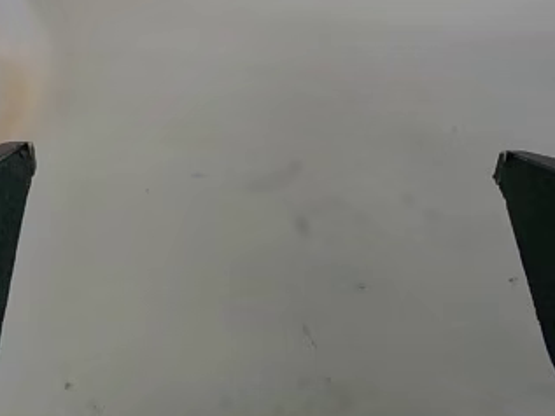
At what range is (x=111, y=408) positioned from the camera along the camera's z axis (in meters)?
0.12

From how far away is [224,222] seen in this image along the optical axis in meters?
0.16

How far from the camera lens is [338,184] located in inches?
6.54

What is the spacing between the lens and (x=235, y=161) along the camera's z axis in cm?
17.0

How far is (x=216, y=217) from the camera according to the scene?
158 millimetres

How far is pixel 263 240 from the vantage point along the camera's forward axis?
0.15 metres

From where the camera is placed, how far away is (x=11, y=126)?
0.18 metres

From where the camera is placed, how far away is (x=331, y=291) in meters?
0.14

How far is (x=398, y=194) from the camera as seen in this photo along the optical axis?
16.4 cm
